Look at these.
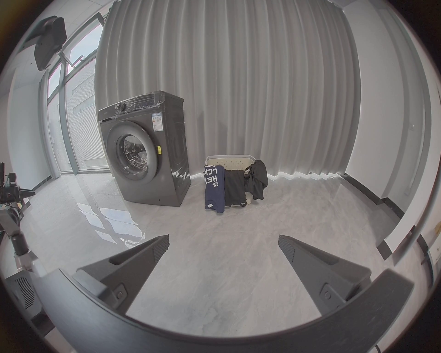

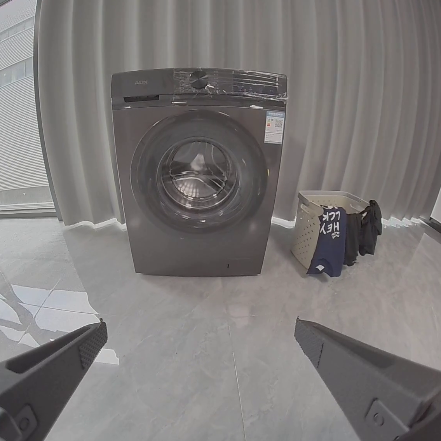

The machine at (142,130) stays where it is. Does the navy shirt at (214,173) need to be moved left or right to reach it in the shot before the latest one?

Left

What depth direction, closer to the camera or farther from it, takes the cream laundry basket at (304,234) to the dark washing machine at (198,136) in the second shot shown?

Closer

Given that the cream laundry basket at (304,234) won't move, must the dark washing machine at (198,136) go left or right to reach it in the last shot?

Right

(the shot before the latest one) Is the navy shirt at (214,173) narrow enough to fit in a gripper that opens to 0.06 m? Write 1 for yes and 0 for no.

0

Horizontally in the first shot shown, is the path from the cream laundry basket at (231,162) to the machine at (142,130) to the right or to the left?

Left

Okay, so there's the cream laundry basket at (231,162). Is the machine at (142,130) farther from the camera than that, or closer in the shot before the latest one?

Closer

